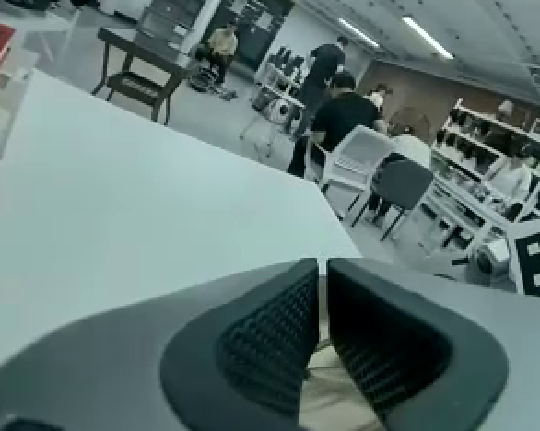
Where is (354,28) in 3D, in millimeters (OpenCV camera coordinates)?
(1408, -3144, 3833)

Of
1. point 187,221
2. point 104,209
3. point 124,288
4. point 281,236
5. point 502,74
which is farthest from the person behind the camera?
point 502,74

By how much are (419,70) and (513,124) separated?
1.923 meters

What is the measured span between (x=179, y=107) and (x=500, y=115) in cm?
442.8

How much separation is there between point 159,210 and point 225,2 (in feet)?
15.327

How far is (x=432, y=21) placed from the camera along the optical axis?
3206 millimetres

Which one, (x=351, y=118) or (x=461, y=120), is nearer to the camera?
(x=351, y=118)

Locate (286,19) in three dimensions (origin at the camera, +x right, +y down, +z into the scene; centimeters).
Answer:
(18.4, -317.7, 378.1)

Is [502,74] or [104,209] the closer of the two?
[104,209]

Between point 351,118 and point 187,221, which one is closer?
point 187,221

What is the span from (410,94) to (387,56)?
0.853 m

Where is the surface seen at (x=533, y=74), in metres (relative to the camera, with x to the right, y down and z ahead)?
(3.595, -1.662, 2.413)

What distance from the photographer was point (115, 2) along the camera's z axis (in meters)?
3.285

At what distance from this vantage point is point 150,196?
34.7 cm

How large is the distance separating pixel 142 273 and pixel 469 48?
17.390ft

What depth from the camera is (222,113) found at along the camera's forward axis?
3.330 m

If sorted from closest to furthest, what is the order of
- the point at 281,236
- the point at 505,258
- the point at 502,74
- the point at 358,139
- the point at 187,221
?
the point at 505,258 → the point at 187,221 → the point at 281,236 → the point at 358,139 → the point at 502,74

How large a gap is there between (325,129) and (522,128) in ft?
10.798

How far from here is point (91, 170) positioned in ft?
1.045

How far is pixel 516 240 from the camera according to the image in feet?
0.555

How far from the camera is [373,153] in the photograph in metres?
1.960

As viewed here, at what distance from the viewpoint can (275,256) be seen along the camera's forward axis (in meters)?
0.385

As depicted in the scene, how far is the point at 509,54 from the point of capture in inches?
101.82
